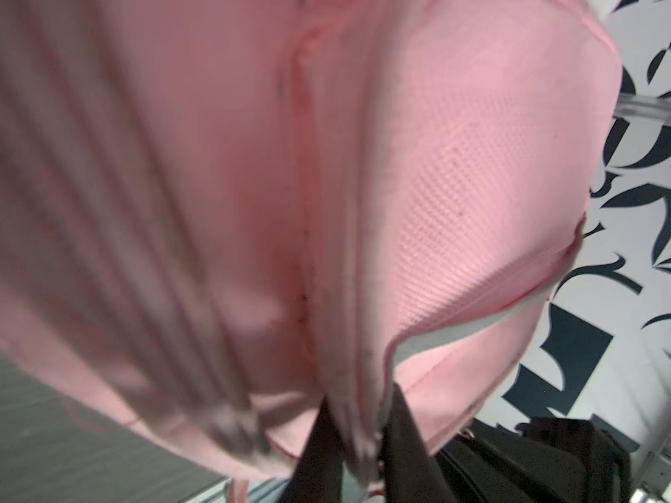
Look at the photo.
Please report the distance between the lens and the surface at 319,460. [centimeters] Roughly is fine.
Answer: Looks like 7cm.
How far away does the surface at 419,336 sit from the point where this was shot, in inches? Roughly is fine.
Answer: About 4in.
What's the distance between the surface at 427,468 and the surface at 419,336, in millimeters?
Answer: Approximately 34mm.
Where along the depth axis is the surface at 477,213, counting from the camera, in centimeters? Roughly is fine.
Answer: The camera is 8cm from the surface at 477,213.
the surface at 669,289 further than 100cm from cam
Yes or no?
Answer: No.
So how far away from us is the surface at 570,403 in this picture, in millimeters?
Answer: Maybe 621mm.
